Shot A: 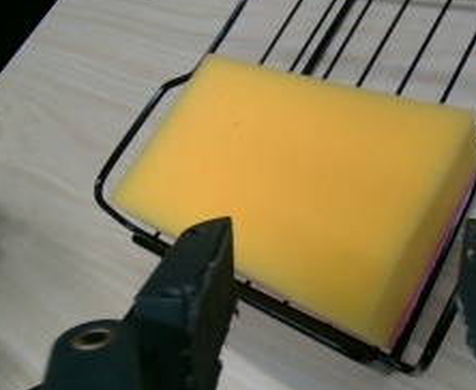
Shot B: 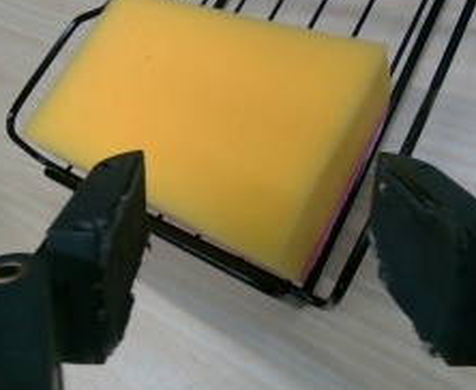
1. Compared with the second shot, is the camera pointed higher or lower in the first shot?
higher
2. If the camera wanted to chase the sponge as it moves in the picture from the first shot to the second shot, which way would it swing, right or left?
left
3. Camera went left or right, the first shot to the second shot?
right
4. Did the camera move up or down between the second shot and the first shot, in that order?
up
